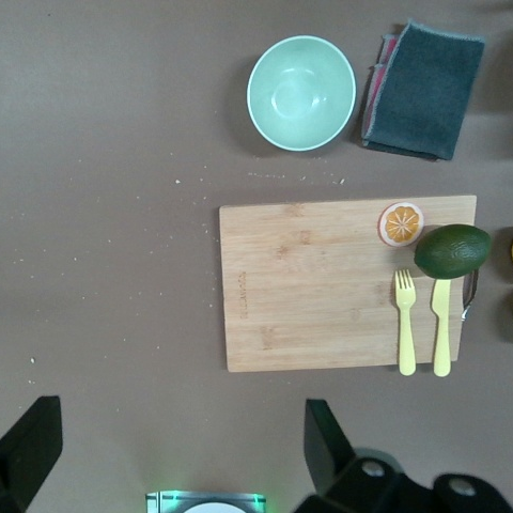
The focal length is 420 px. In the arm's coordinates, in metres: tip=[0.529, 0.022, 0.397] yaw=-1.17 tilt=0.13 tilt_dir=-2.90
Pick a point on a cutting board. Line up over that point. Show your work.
Cutting board: pixel (340, 284)
Where the gripper would land: (209, 229)
Offset right in the image ≈ 0.175 m
Offset up in the image ≈ -0.073 m
Image right, in the arm's axes = (cos(yaw), sin(yaw)) = (cos(-1.17), sin(-1.17)) = (0.390, -0.921)
Image up, in the arm's axes = (-sin(yaw), cos(yaw)) = (0.921, 0.390)
Move = offset right × image right + offset up × image up = 0.175 × (0.390, -0.921) + (-0.073) × (0.921, 0.390) = (0.001, -0.190) m
New position = tip + move = (0.529, 0.022) + (0.001, -0.190) = (0.530, -0.168) m
Distance to move = √(0.001² + (-0.190)²) = 0.190 m
Lined up already (within 0.02 m)? 0.190 ≥ 0.02, so no
